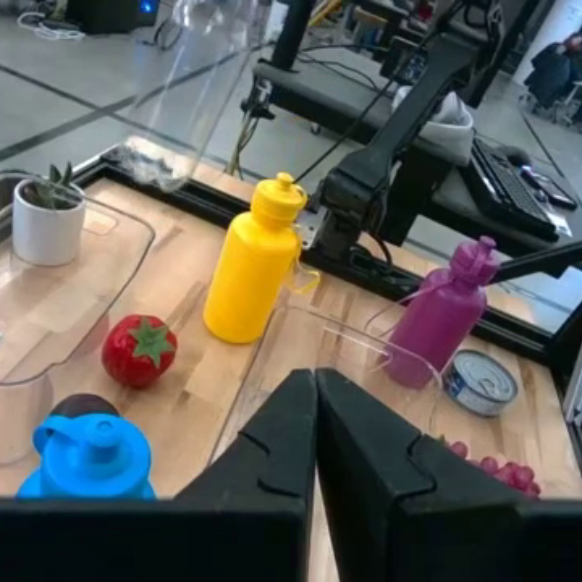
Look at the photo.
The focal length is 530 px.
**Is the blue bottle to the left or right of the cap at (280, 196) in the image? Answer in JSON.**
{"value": "left"}

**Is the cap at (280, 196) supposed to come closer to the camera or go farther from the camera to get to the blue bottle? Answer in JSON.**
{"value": "closer"}

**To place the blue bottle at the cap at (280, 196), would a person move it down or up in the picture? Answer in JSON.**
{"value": "up"}

